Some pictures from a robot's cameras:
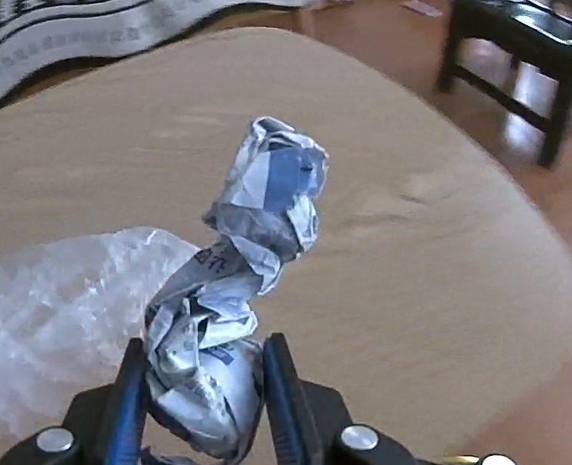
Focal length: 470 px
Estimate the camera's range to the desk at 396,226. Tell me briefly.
Depth: 288 mm.
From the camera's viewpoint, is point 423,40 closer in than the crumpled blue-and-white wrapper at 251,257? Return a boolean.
false
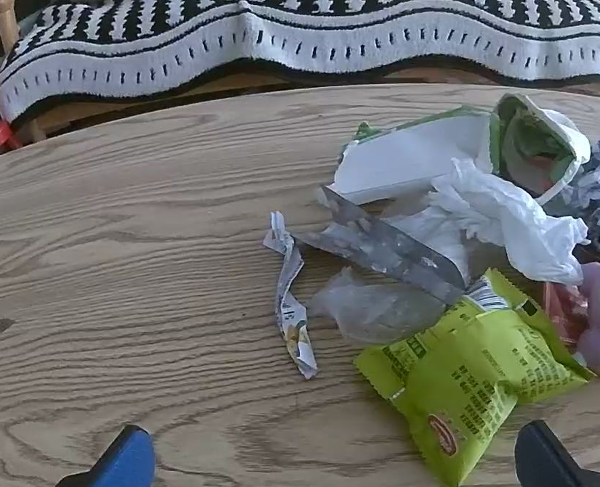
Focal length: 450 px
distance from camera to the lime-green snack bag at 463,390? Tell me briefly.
Its depth is about 162 mm.
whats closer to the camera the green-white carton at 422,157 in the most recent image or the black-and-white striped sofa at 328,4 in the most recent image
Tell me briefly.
It's the green-white carton.
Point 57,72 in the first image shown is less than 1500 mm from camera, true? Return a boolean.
true
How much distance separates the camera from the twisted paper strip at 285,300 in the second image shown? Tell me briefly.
243 mm, roughly.
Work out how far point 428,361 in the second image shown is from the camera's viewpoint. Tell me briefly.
Estimated at 174 mm.
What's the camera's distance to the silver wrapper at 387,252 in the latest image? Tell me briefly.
I'd say 234 mm.
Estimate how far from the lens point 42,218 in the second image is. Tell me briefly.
Somewhere near 340 mm.
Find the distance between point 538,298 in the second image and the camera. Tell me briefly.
Approximately 209 mm.
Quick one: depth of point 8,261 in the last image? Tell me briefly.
It's roughly 304 mm from the lens.
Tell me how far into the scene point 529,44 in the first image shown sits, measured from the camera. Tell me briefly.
I'd say 914 mm.
